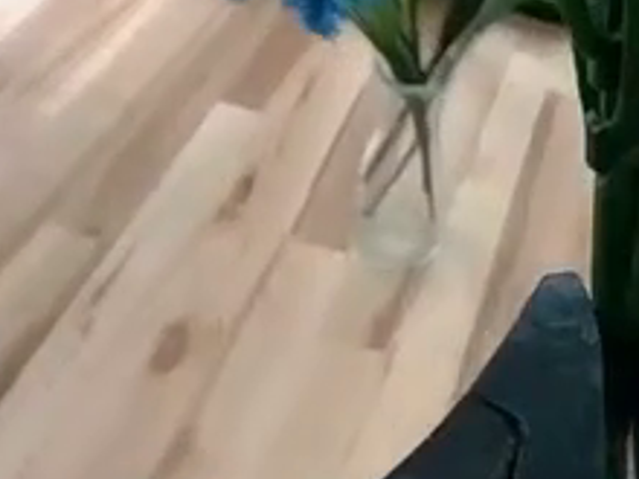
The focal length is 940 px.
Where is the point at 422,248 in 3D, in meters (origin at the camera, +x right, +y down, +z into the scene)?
(0.067, 0.005, 0.608)

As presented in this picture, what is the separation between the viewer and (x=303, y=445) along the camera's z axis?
0.516m

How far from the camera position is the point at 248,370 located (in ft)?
1.793

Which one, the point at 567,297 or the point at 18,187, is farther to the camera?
the point at 18,187

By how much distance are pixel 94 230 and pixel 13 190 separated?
0.200ft

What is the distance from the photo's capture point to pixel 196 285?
585mm

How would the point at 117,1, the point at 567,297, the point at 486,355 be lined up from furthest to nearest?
the point at 117,1 > the point at 486,355 > the point at 567,297

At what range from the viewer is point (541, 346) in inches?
3.28

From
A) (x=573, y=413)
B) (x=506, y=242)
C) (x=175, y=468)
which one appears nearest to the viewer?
(x=573, y=413)

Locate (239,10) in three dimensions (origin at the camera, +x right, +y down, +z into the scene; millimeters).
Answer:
(-61, -183, 767)

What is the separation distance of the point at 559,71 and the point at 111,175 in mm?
346

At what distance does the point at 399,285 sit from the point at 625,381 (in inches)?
19.75

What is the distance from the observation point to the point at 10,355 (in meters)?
0.552

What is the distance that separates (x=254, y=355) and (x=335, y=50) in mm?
285

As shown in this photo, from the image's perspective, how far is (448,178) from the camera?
0.650 m

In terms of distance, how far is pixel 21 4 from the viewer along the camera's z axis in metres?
0.758

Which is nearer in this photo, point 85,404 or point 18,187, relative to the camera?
point 85,404

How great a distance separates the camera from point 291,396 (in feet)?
1.761

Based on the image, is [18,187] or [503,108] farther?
[503,108]

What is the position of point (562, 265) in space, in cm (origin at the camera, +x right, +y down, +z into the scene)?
(15.8, 1.8, 60.1)

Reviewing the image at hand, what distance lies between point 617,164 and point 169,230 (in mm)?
536

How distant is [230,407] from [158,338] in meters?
0.062

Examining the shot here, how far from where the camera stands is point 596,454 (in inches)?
2.59
